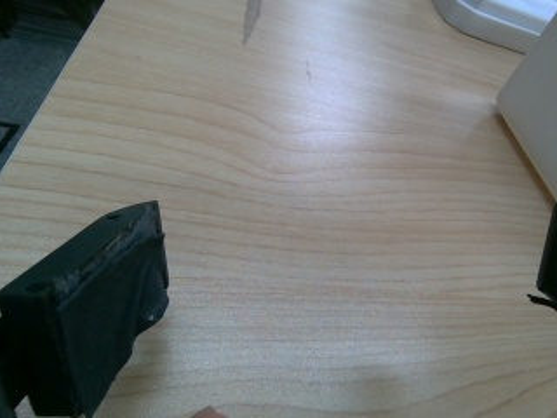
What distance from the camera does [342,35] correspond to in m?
0.295

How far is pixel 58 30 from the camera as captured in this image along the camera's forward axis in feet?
4.408

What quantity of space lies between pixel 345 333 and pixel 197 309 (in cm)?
5.6

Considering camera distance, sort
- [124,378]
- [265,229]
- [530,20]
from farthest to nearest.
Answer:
[530,20], [265,229], [124,378]

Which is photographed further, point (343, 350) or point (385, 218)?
point (385, 218)

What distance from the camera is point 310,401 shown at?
0.126 m

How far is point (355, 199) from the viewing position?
7.40 inches

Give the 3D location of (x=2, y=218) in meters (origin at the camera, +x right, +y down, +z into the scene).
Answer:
(-0.097, 0.003, 0.143)

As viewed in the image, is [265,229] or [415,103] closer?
[265,229]

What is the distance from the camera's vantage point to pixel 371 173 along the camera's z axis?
20.3 centimetres

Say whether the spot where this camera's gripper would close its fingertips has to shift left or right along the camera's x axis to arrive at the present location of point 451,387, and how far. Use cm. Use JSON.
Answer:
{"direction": "right", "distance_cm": 4.6}

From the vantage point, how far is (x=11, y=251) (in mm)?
136

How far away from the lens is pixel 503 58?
0.356m

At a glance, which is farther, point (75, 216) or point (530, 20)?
point (530, 20)

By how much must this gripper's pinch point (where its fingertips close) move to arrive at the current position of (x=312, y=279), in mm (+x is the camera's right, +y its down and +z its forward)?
(-6, 21, 43)

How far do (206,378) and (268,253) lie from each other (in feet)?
0.175

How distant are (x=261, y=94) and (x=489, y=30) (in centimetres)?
27.1

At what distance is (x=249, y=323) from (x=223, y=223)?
0.145 ft

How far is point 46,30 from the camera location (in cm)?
132.9

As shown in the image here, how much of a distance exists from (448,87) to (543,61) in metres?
0.069

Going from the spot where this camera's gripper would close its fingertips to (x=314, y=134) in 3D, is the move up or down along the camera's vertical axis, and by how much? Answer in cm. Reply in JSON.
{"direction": "up", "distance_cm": 4.9}

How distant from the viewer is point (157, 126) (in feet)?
0.616

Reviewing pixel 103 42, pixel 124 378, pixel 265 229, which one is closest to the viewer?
pixel 124 378

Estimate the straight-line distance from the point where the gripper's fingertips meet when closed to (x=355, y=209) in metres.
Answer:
0.074

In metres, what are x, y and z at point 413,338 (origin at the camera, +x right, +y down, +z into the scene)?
(0.055, 0.052, 0.148)

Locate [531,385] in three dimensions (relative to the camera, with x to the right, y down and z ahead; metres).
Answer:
(0.105, 0.073, 0.146)

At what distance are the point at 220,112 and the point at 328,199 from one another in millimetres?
75
